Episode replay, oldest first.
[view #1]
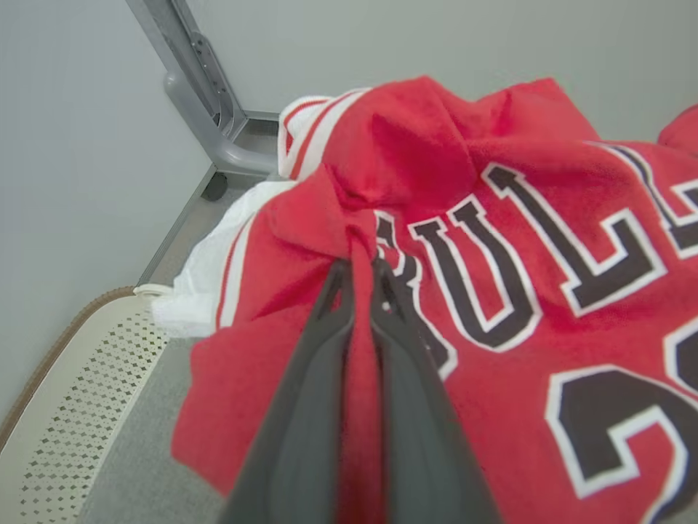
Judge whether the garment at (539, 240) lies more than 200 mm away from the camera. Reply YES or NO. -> NO
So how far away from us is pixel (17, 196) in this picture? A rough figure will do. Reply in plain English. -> The z-distance from the camera to pixel (17, 196) is 377 mm.
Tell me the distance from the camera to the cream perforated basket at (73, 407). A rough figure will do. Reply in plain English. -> In camera coordinates, the cream perforated basket at (73, 407) has a depth of 447 mm.
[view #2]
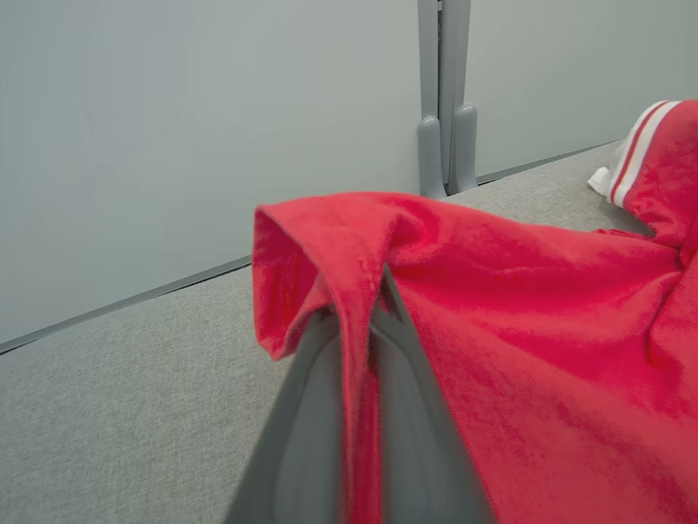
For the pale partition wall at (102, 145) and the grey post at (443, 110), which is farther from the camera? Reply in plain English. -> Of the pale partition wall at (102, 145) and the grey post at (443, 110), the more distant from the viewpoint is the grey post.
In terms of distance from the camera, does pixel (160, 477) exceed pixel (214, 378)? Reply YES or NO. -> NO
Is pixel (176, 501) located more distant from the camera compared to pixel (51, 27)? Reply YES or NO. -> NO
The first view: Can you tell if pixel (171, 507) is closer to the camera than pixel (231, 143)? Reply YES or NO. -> YES
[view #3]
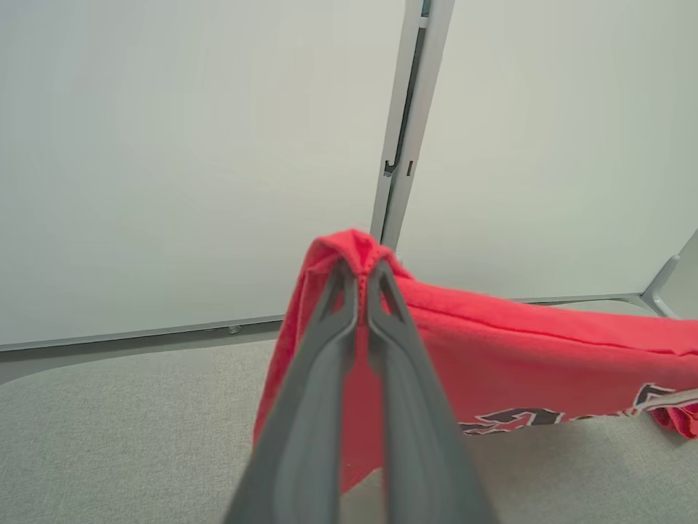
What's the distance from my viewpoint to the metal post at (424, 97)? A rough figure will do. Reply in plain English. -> From where the picture was taken, the metal post at (424, 97) is about 667 mm away.
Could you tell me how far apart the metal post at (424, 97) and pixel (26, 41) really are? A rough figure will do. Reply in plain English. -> The distance of the metal post at (424, 97) from pixel (26, 41) is about 644 mm.
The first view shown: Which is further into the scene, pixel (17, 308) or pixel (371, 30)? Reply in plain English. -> Between pixel (17, 308) and pixel (371, 30), the one lying at greater depth is pixel (371, 30).
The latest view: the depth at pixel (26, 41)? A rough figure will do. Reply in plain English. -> The estimated depth of pixel (26, 41) from the camera is 473 mm.
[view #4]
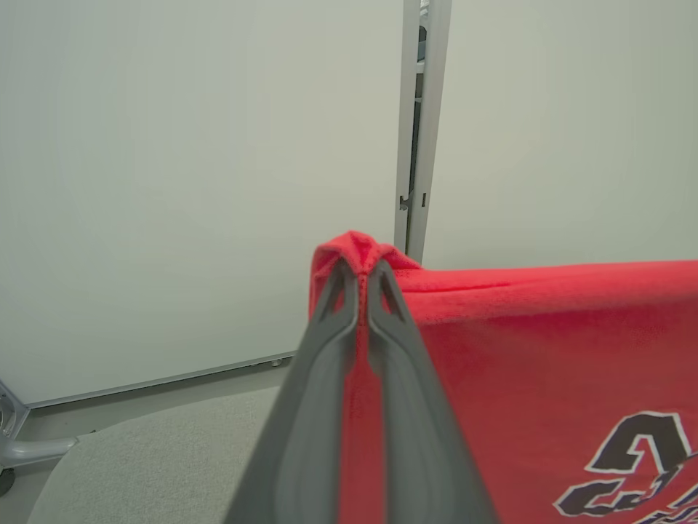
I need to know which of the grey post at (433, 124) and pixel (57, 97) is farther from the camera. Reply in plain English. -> Between the grey post at (433, 124) and pixel (57, 97), the object deeper in the scene is the grey post at (433, 124).
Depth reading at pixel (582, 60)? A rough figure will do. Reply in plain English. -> Measured from the camera, pixel (582, 60) is 674 mm away.
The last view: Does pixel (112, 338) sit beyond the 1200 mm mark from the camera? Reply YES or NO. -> NO
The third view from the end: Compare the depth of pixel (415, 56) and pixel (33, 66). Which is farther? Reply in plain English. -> In terms of distance to the camera, between pixel (415, 56) and pixel (33, 66) the larger belongs to pixel (415, 56).
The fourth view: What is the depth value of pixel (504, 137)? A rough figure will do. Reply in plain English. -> Pixel (504, 137) lies at roughly 735 mm from the camera.
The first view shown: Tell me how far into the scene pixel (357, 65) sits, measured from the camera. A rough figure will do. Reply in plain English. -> The distance between the lens and pixel (357, 65) is 552 mm.
